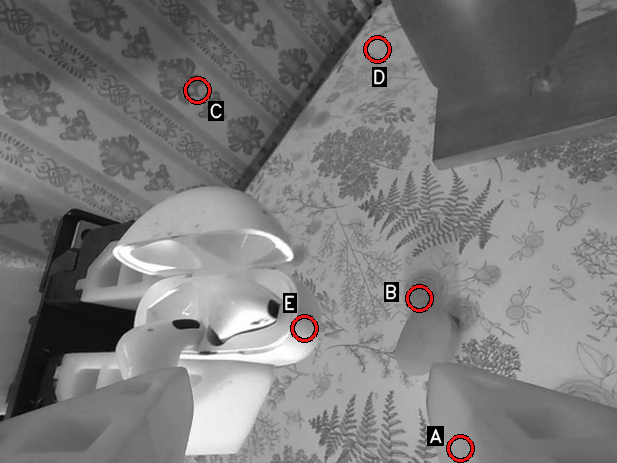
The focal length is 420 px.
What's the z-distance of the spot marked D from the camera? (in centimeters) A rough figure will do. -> I'd say 61 centimetres.
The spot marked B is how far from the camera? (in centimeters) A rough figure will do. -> I'd say 39 centimetres.
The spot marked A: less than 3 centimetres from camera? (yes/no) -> No.
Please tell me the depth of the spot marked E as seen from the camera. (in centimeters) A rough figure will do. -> Estimated at 10 centimetres.
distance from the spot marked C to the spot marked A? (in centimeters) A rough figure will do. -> Best guess: 65 centimetres.
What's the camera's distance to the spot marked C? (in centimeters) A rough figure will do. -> Around 64 centimetres.
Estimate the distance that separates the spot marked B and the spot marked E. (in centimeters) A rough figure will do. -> Estimated: 31 centimetres.
